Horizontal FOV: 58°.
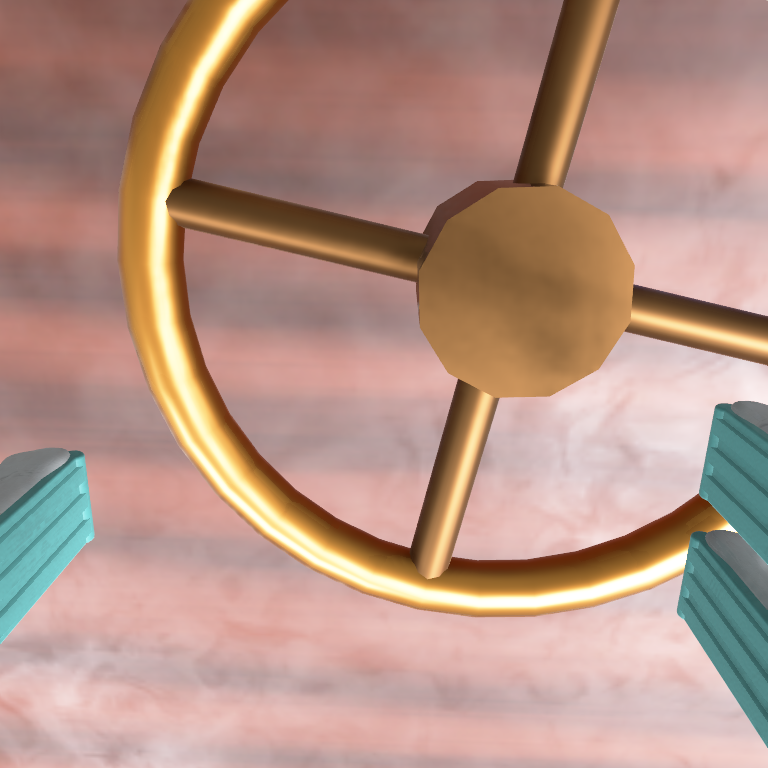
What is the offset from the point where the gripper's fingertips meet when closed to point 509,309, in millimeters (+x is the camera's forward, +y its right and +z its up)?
(23, 26, 40)

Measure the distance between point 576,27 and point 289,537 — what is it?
142 mm

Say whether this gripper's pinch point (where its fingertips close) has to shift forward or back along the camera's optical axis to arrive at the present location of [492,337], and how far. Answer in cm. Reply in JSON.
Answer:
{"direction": "forward", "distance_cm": 2.6}

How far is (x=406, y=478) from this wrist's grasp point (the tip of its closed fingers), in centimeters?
20.6

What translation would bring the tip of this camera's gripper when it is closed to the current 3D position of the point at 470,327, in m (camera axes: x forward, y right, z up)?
(0.025, 0.018, 0.036)

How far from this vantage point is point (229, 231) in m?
0.165

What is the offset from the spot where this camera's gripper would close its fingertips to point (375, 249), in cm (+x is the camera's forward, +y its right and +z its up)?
(3.6, -0.3, 5.5)

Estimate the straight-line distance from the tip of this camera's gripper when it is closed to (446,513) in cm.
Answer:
6.1

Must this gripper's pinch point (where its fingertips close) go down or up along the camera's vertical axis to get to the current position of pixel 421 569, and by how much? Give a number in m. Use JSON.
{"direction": "down", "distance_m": 0.028}

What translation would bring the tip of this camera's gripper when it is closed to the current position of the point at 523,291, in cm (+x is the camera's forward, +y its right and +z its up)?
(2.2, 2.9, 4.4)

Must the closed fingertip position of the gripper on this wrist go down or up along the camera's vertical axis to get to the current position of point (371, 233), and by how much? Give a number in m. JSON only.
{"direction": "up", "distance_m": 0.059}

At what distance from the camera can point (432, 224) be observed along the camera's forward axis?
17.4cm

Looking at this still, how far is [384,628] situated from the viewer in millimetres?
360

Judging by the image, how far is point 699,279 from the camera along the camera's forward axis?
0.982 feet

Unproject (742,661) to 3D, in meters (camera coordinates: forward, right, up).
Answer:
(0.111, 0.058, -0.045)

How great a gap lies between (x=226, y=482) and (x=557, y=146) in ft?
0.383

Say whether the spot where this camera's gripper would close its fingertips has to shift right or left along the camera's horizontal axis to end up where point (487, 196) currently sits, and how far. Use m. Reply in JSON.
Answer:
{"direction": "right", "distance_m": 0.021}

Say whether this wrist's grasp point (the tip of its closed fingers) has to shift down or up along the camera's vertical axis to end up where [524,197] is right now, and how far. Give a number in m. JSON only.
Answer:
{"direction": "up", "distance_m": 0.062}

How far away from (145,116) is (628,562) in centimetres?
16.7

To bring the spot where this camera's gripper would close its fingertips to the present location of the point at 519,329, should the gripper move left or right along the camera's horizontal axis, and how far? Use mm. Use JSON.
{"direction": "right", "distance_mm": 29}
